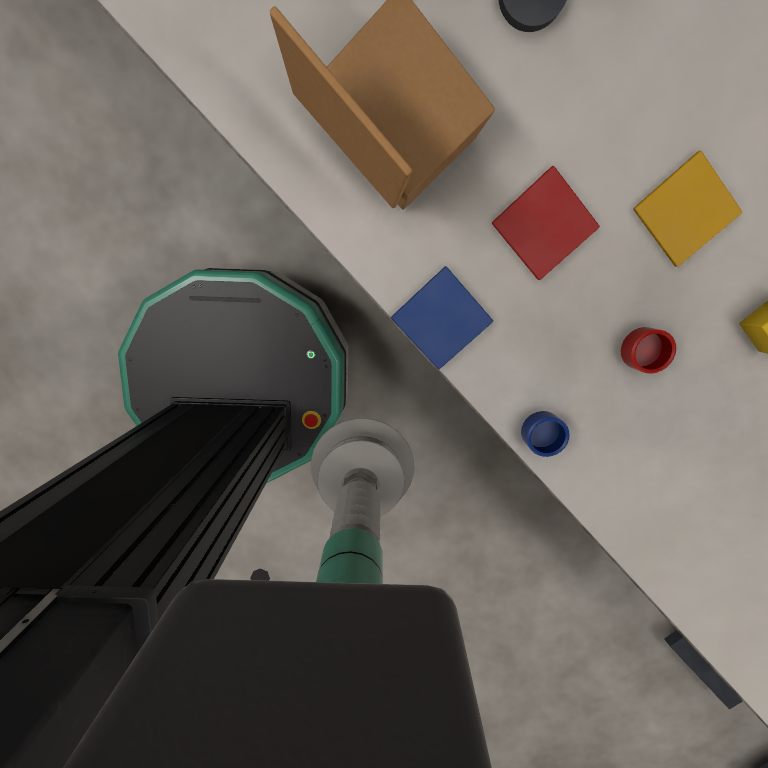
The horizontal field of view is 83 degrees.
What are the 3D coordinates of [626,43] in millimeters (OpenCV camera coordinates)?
(259, -363, 458)

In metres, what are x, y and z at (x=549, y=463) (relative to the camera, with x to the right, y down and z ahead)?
(0.223, 0.107, 0.579)

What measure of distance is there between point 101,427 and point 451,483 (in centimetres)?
112.0

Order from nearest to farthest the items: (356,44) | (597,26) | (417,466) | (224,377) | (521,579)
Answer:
(356,44) → (597,26) → (224,377) → (417,466) → (521,579)

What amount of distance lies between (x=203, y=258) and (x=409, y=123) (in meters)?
0.989

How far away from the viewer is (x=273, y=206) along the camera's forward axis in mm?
1186

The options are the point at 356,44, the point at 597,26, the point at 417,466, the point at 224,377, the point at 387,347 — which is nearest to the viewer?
the point at 356,44

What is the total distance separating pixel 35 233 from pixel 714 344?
1581mm

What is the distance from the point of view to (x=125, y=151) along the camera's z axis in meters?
1.149

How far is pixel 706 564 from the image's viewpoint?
0.620 m

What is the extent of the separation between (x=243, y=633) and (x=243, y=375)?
106.0cm

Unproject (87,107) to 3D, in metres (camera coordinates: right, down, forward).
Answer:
(-0.775, -0.723, 1.122)

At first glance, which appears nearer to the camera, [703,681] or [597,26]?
[597,26]

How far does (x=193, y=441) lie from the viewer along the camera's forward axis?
0.821m

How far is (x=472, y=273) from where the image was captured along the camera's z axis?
0.516 metres

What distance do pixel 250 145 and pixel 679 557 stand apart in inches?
30.83

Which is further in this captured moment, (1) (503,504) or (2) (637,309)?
(1) (503,504)

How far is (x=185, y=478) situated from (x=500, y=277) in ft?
1.822

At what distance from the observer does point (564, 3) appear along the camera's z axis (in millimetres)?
438

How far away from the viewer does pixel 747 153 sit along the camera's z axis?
1.592 feet

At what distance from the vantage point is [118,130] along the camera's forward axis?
3.728 ft

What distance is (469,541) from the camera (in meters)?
1.453

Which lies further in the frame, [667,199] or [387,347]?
[387,347]
